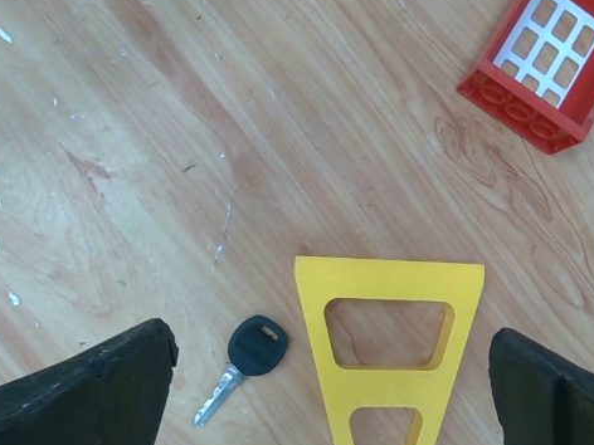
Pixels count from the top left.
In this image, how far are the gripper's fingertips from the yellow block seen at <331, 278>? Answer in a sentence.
The straight-line distance between the gripper tips and the yellow block seen at <331, 278> is 11.3 cm.
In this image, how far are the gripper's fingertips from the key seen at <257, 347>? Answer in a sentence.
The straight-line distance between the gripper tips and the key seen at <257, 347> is 12.6 cm.
